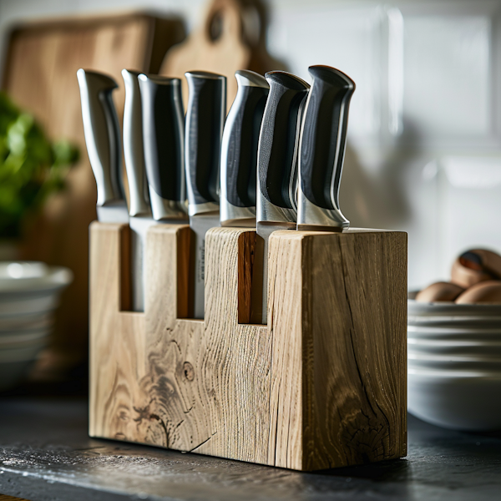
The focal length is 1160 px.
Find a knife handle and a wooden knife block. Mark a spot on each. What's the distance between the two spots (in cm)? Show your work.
Knife handle: at (324, 148), depth ≈ 86.8 cm
Wooden knife block: at (247, 365), depth ≈ 90.1 cm
Offset across the image ≈ 17.6 cm
Depth offset = 90.1 - 86.8 = 3.3 cm
Straight-line distance = sqrt(offset across the image^2 + depth offset^2) = sqrt(17.6^2 + 3.3^2) = 17.9 cm
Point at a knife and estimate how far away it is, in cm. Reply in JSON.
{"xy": [276, 174], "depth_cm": 88.8}
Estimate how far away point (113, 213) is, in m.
0.997
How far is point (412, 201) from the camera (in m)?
1.184
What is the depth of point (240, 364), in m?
0.905
